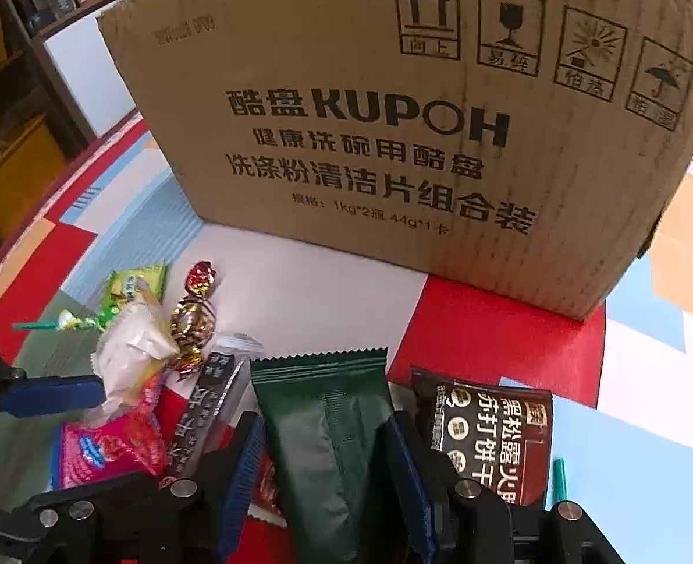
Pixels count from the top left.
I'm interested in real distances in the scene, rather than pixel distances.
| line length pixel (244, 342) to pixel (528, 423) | 0.12 meters |
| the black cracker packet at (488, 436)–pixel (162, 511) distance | 0.10 meters |
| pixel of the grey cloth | not found |
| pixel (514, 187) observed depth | 0.11 meters |
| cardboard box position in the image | (423, 126) |
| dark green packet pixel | (328, 465) |
